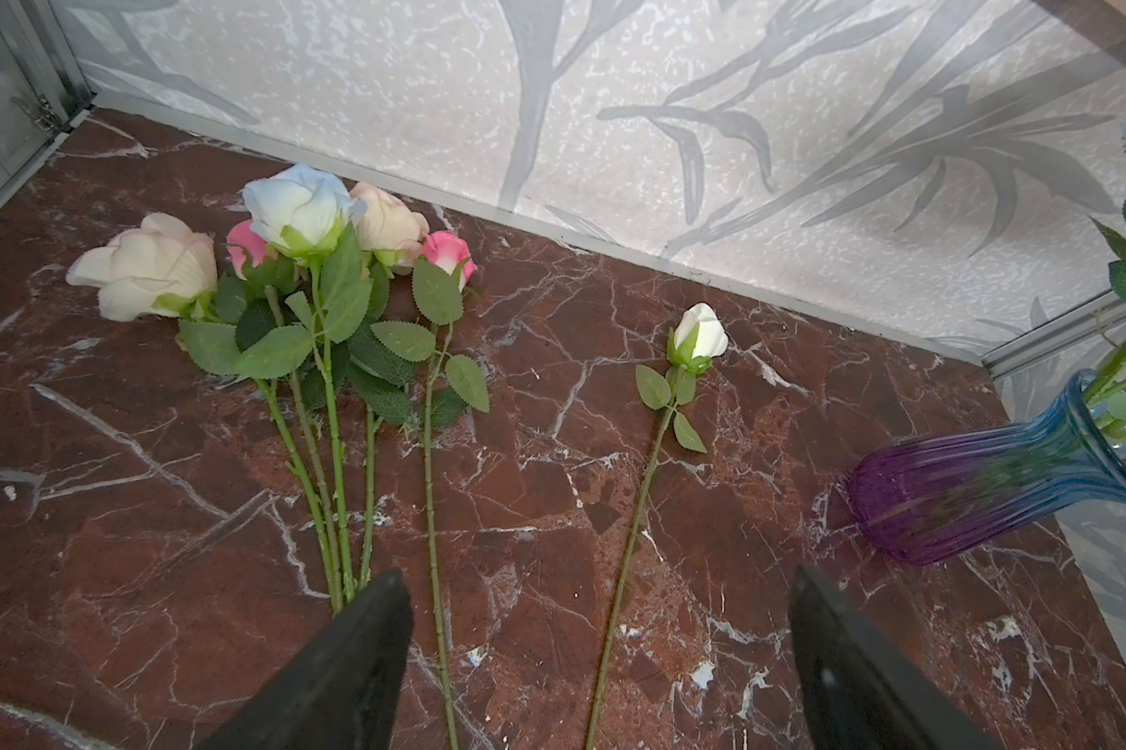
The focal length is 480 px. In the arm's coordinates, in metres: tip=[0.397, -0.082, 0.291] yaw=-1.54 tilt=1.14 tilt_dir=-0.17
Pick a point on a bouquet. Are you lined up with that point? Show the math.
Bouquet: pixel (284, 320)
Going straight down, the gripper lands at: (422, 666)
Gap right in the picture ≈ -0.140 m
Gap up in the picture ≈ 0.197 m
Picture right, in the arm's axes = (cos(yaw), sin(yaw)) = (cos(-1.54), sin(-1.54)) = (0.031, -1.000)
Picture up, in the arm's axes = (-sin(yaw), cos(yaw)) = (1.000, 0.031)
Move = gap right × picture right + gap up × picture up = -0.140 × (0.031, -1.000) + 0.197 × (1.000, 0.031) = (0.193, 0.146) m
Target = tip + move = (0.397, -0.082) + (0.193, 0.146) = (0.590, 0.064) m
Length of the move = √(0.193² + 0.146²) = 0.242 m
Lined up (within 0.02 m)? 0.242 ≥ 0.02, so no
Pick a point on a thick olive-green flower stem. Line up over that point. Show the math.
Thick olive-green flower stem: pixel (641, 505)
Going straight down, the gripper lands at: (422, 666)
Gap right in the picture ≈ 0.156 m
Gap up in the picture ≈ 0.106 m
Picture right, in the arm's axes = (cos(yaw), sin(yaw)) = (cos(-1.54), sin(-1.54)) = (0.031, -1.000)
Picture up, in the arm's axes = (-sin(yaw), cos(yaw)) = (1.000, 0.031)
Move = gap right × picture right + gap up × picture up = 0.156 × (0.031, -1.000) + 0.106 × (1.000, 0.031) = (0.111, -0.153) m
Target = tip + move = (0.397, -0.082) + (0.111, -0.153) = (0.508, -0.235) m
Length of the move = √(0.111² + (-0.153)²) = 0.189 m
Lined up already (within 0.02 m)? 0.189 ≥ 0.02, so no
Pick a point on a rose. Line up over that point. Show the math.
Rose: pixel (152, 270)
Going straight down, the gripper lands at: (422, 666)
Gap right in the picture ≈ -0.213 m
Gap up in the picture ≈ 0.197 m
Picture right, in the arm's axes = (cos(yaw), sin(yaw)) = (cos(-1.54), sin(-1.54)) = (0.031, -1.000)
Picture up, in the arm's axes = (-sin(yaw), cos(yaw)) = (1.000, 0.031)
Move = gap right × picture right + gap up × picture up = -0.213 × (0.031, -1.000) + 0.197 × (1.000, 0.031) = (0.190, 0.219) m
Target = tip + move = (0.397, -0.082) + (0.190, 0.219) = (0.587, 0.137) m
Length of the move = √(0.190² + 0.219²) = 0.290 m
Lined up already (within 0.02 m)? 0.290 ≥ 0.02, so no
